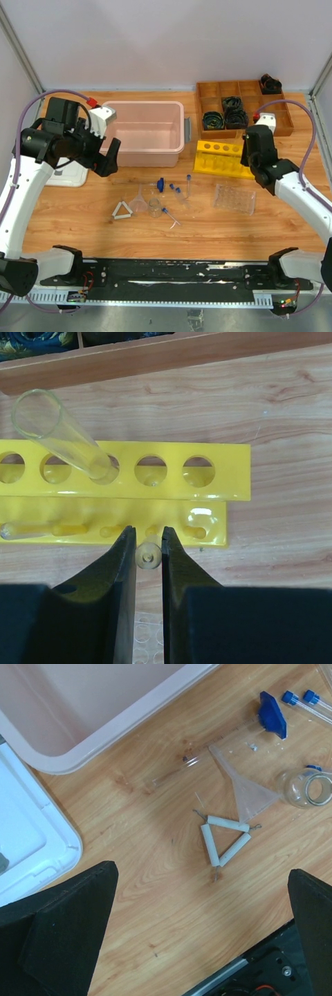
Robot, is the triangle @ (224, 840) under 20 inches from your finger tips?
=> Yep
